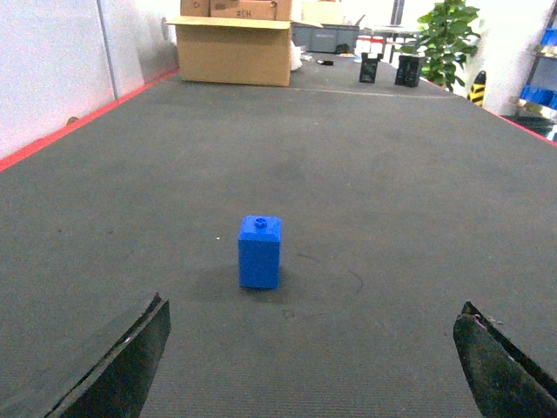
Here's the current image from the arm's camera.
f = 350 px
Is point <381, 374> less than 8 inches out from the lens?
nope
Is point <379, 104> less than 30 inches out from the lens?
nope
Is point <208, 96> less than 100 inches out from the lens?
yep
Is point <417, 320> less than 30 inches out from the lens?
yep
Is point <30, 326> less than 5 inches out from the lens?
nope
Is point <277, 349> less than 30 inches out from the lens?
yep
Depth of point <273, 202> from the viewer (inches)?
22.9
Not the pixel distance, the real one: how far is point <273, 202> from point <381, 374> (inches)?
13.1
